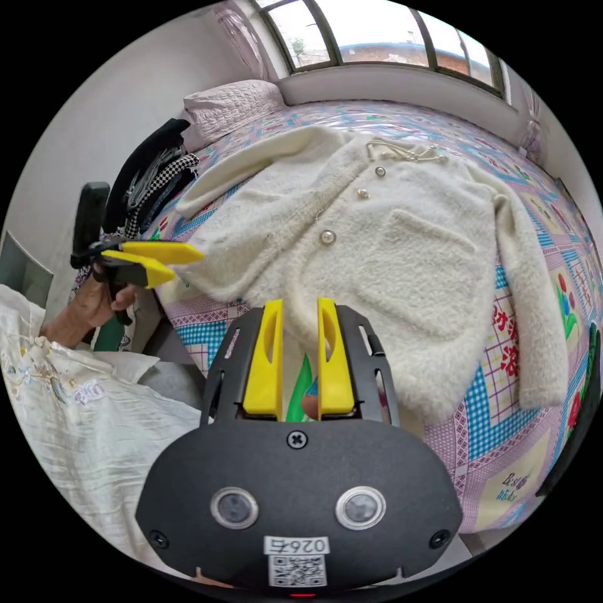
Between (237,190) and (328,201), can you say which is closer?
(328,201)

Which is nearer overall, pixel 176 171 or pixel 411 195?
pixel 411 195

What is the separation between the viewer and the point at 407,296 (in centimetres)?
18.5

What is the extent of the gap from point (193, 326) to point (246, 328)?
0.25m

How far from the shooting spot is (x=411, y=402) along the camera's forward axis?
13.7 centimetres

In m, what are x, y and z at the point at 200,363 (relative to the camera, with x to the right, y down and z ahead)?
(-0.168, 0.093, 0.250)

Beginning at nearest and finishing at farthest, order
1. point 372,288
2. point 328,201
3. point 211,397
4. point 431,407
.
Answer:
point 211,397
point 431,407
point 372,288
point 328,201

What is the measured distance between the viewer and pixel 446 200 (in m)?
0.21

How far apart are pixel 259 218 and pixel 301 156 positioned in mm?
282

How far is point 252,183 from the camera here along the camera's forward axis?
32.5 centimetres

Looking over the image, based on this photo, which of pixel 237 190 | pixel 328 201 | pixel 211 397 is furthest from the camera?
pixel 237 190

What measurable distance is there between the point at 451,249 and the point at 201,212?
58.9 centimetres

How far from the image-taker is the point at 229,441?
0.04 metres

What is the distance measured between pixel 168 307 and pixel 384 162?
57.1 cm

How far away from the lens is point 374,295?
0.20 meters

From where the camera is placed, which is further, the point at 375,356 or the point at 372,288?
the point at 372,288

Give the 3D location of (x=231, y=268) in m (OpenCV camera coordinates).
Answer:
(-0.115, -0.061, 0.266)

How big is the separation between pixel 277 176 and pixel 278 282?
0.883 ft

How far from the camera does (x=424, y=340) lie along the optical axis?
0.527 ft

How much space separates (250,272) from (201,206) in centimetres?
36.2

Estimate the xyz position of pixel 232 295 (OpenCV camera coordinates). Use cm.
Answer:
(-10.9, -1.7, 26.1)

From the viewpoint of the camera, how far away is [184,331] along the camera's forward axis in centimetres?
28.2

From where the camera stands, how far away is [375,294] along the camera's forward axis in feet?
0.65
